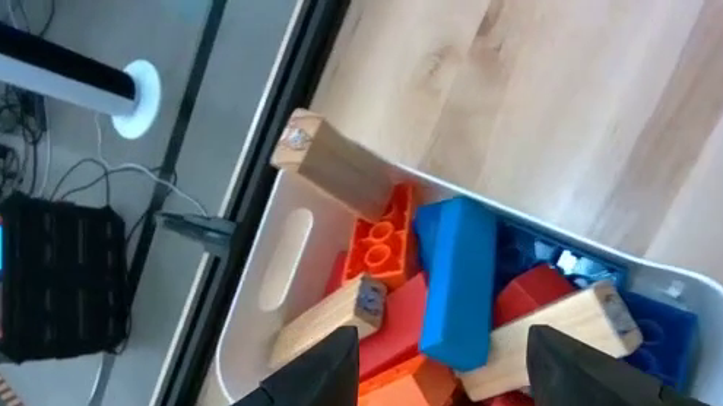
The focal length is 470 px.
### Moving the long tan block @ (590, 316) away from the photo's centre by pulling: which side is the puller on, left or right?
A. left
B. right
B. right

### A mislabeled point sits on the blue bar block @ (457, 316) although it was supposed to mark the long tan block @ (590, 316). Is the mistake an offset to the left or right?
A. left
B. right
A. left

